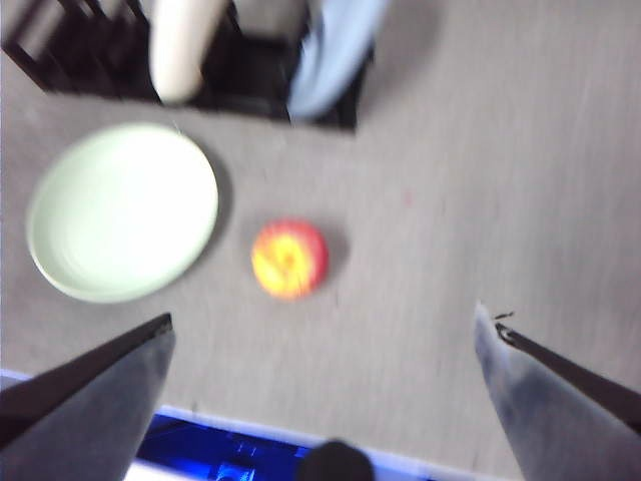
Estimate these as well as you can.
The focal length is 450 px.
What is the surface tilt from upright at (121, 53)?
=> 1°.
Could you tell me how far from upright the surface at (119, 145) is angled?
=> 48°.
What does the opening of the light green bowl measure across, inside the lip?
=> 179 mm.
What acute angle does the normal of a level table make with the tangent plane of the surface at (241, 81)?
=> 89°.
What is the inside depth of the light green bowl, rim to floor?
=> 23 mm.
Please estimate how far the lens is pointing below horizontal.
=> 69°.
